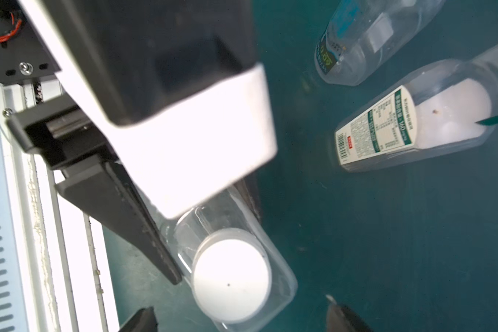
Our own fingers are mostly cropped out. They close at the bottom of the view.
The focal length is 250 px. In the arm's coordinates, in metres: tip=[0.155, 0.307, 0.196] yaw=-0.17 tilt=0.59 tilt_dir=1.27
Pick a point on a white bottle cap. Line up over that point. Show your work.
White bottle cap: at (231, 275)
Where the gripper would land: (236, 308)
Gap right in the picture ~ -0.002 m
Gap up in the picture ~ 0.014 m
Picture right, in the arm's axes = (cos(yaw), sin(yaw)) = (cos(-0.17), sin(-0.17)) = (0.986, -0.169)
Picture up, in the arm's axes = (-sin(yaw), cos(yaw)) = (0.169, 0.986)
Move = gap right * picture right + gap up * picture up = -0.002 * (0.986, -0.169) + 0.014 * (0.169, 0.986) = (0.000, 0.014) m
Target = tip + move = (0.155, 0.307) + (0.000, 0.014) = (0.155, 0.321) m
Length of the move = sqrt(0.000**2 + 0.014**2) = 0.014 m
Lined up before moving (within 0.02 m)? 0.014 < 0.02, so yes
